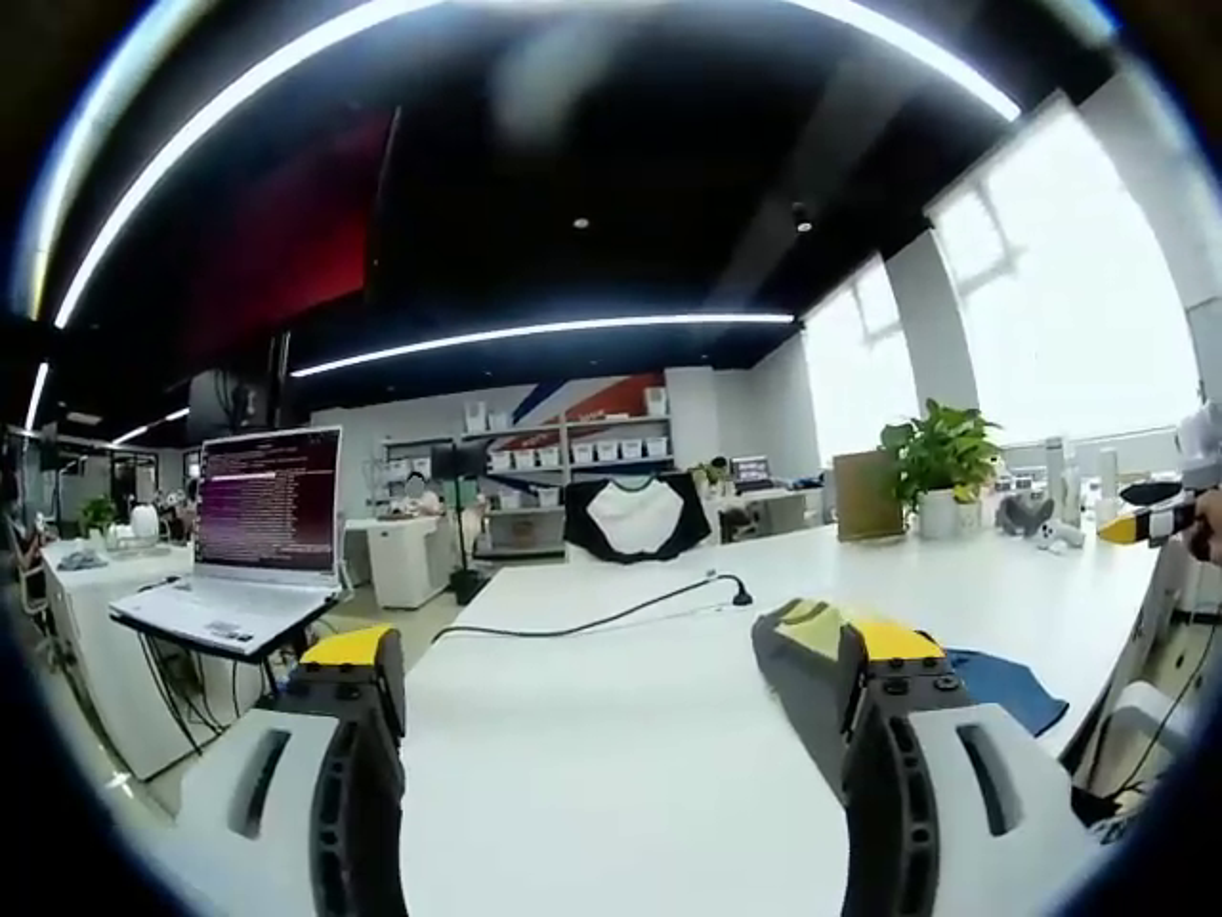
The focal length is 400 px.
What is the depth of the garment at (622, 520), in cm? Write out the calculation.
Actual span ≈ 45.6 cm
Edge pixels: (566, 525), (703, 514)
Apparent span = √((703 − 566)² + (525 − 514)²) = 137 px
Depth = focal length × actual span / apparent span = 400 × 45.6 / 137 = 133.1 cm
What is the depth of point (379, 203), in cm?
40.3
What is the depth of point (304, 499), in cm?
45.8
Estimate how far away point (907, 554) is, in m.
0.735
